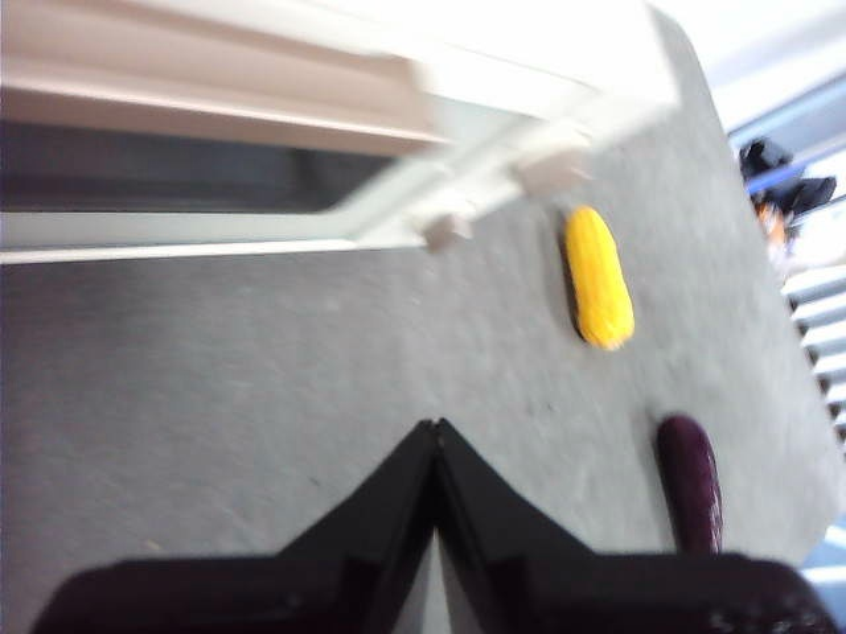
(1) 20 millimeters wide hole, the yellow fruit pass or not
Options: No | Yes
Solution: No
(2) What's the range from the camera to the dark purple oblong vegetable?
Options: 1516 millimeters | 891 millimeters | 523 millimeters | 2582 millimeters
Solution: 523 millimeters
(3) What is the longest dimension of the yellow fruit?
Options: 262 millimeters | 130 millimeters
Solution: 130 millimeters
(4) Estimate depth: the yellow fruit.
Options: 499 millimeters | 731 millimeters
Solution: 499 millimeters
